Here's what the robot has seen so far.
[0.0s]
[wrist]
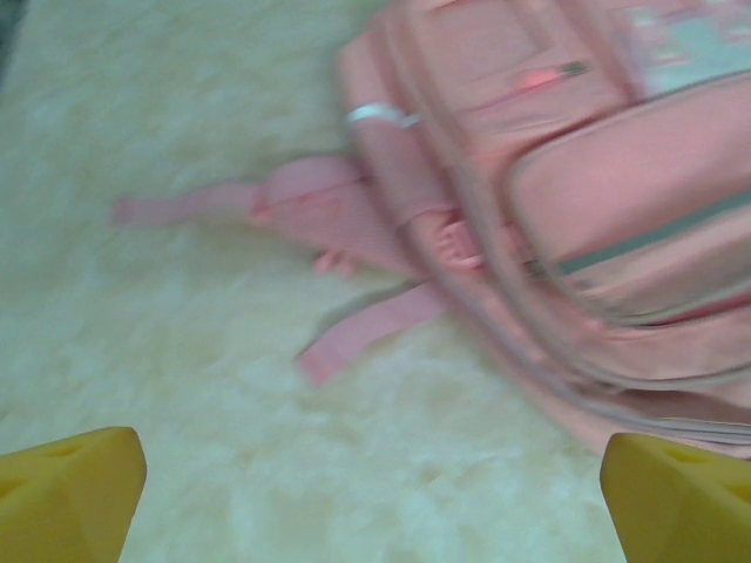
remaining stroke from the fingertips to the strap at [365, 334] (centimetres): 21
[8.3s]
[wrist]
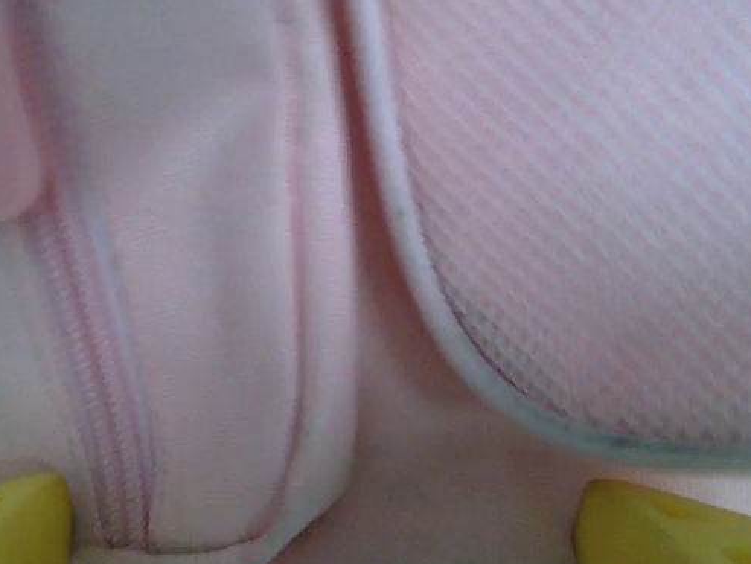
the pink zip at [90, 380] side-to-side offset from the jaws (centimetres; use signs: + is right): -3
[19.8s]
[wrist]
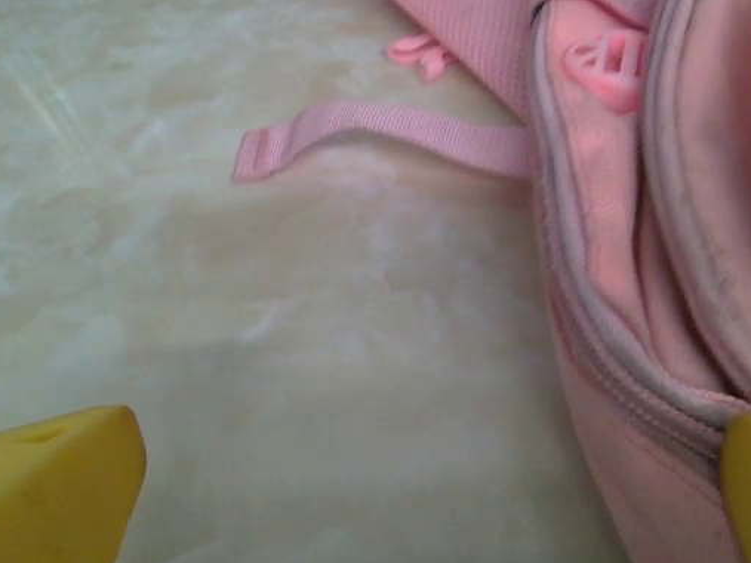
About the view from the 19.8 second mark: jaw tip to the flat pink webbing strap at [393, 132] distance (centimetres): 13
